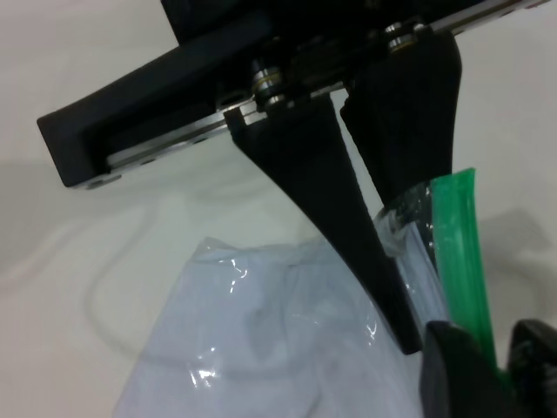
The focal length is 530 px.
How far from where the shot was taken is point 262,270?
0.278 metres

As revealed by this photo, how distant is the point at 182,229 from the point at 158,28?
0.204 metres

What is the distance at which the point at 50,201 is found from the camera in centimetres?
34.8

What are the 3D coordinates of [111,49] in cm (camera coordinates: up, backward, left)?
(13.2, -42.8, 13.0)

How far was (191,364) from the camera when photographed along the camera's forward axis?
0.262 metres

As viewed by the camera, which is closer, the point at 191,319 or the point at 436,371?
the point at 436,371

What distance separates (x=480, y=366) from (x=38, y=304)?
26.7 centimetres

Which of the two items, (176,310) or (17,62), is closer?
(176,310)

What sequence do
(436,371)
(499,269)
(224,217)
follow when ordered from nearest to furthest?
(436,371)
(499,269)
(224,217)

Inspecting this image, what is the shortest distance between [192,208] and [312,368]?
118 millimetres

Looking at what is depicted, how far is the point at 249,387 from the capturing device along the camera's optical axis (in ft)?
0.814

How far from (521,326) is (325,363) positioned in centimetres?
13.6

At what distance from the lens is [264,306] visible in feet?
0.879

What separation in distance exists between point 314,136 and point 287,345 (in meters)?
0.151

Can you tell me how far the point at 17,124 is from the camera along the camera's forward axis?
1.338 feet

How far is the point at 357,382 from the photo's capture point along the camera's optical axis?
0.236 meters

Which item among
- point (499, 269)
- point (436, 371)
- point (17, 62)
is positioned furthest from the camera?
point (17, 62)

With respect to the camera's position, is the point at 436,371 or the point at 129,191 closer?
the point at 436,371

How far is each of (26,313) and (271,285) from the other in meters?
0.144

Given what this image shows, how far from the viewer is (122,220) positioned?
32.0cm

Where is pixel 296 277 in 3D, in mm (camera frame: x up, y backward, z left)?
(-33, -272, -12)

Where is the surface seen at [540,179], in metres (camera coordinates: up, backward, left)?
(0.016, -0.248, -0.124)

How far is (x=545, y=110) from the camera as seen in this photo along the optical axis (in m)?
0.269
